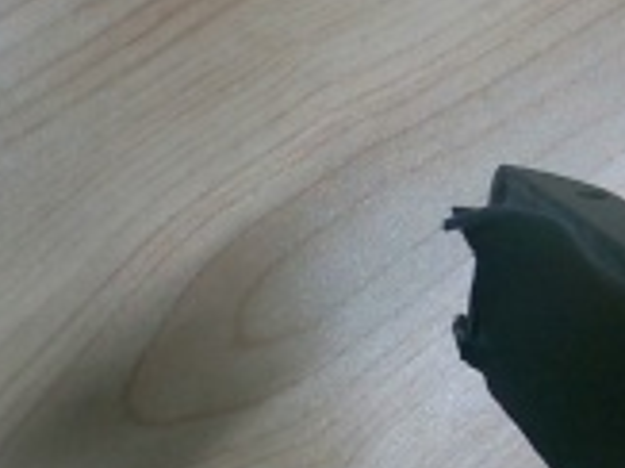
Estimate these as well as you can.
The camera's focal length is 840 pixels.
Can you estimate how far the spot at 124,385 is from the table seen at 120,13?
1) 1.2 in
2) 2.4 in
2) 2.4 in

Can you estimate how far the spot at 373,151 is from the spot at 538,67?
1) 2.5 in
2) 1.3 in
2) 1.3 in

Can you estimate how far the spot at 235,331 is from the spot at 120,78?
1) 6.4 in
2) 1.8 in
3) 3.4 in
2) 1.8 in

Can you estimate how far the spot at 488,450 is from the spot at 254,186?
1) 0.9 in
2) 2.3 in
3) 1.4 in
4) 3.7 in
2) 2.3 in

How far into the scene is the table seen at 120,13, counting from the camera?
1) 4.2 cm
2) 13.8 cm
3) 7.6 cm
2) 13.8 cm

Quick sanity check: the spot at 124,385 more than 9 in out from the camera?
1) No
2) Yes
1) No

